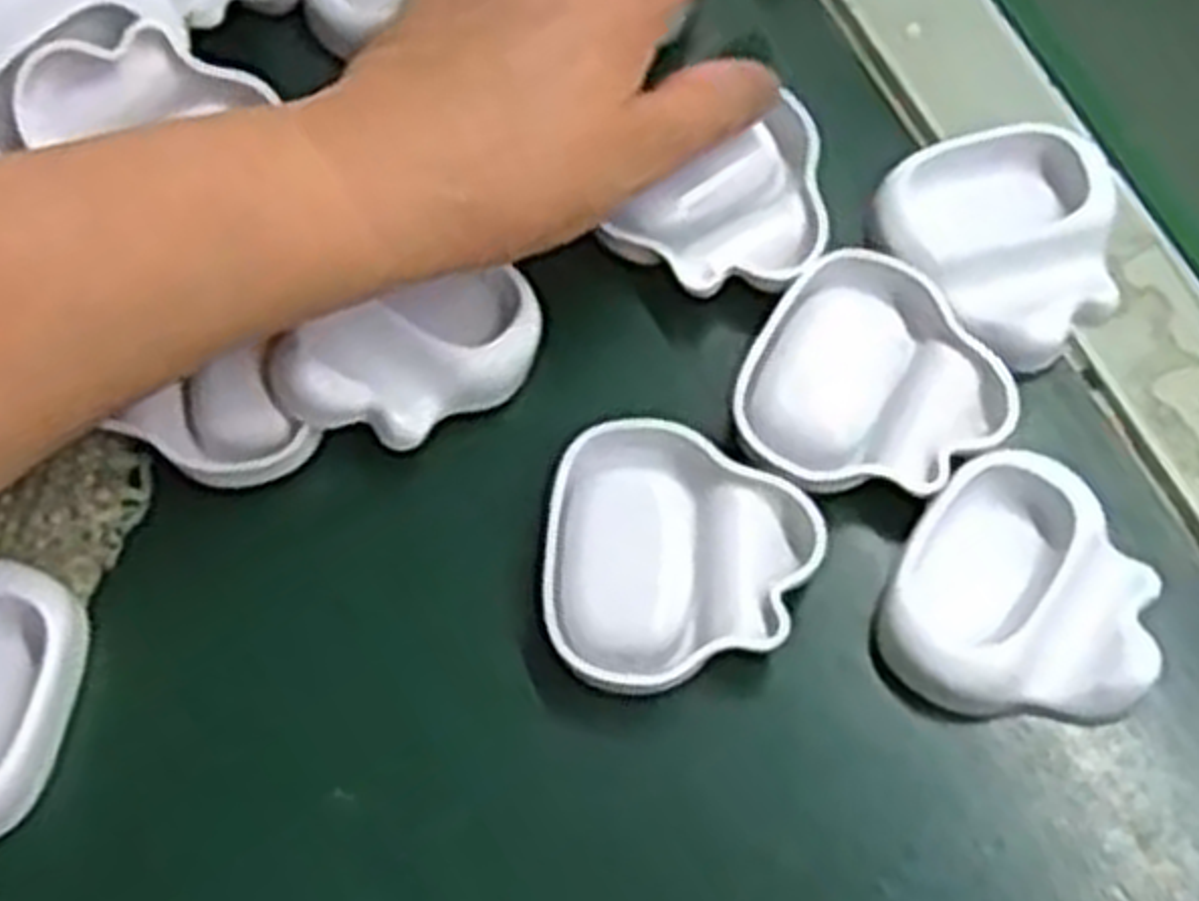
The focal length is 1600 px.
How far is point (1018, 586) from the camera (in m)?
0.360
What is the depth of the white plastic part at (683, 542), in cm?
37.2
